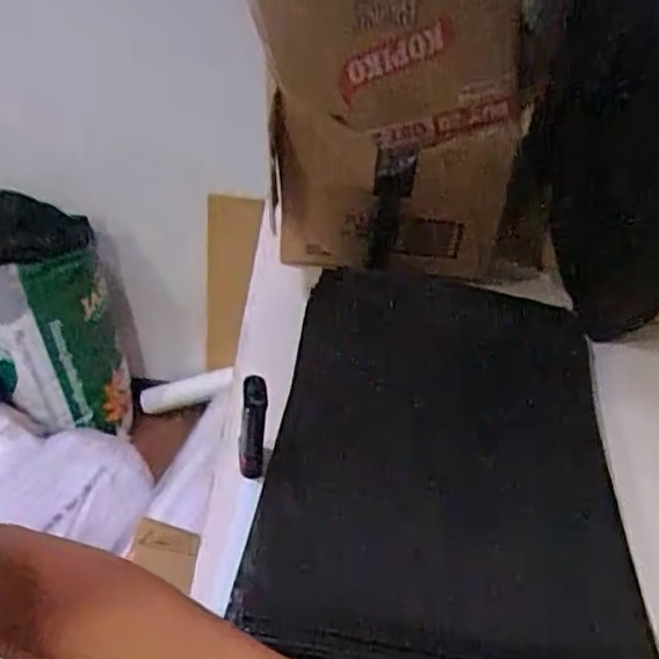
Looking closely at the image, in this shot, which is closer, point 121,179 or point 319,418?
point 319,418

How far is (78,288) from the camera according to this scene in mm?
1453

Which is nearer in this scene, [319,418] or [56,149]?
[319,418]

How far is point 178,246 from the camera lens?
67.73 inches

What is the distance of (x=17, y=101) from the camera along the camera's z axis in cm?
151.1

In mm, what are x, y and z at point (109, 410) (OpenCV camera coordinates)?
(-546, 200, 1751)

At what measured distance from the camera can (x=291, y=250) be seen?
36.19 inches

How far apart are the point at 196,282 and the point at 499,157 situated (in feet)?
3.707

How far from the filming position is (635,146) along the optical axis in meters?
0.709

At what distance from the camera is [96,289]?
4.923 ft

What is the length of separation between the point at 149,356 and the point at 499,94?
4.186ft

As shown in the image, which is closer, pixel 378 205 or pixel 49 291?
pixel 378 205

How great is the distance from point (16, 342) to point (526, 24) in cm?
123.6

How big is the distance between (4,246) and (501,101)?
42.47 inches

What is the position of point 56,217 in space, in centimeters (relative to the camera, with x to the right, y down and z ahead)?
(-55.4, -22.7, 143.5)

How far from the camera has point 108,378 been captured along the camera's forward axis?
1693 millimetres

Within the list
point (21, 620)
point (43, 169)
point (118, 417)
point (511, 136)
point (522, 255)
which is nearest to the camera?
point (21, 620)

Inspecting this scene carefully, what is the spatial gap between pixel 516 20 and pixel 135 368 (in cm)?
146.0

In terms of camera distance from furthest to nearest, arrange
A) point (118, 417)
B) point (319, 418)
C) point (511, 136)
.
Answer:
point (118, 417), point (511, 136), point (319, 418)

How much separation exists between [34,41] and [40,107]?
0.154m

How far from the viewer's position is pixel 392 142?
0.806 metres

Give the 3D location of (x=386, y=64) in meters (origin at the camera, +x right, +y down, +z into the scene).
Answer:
(0.060, -0.279, 0.758)

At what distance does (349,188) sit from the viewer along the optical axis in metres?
0.900
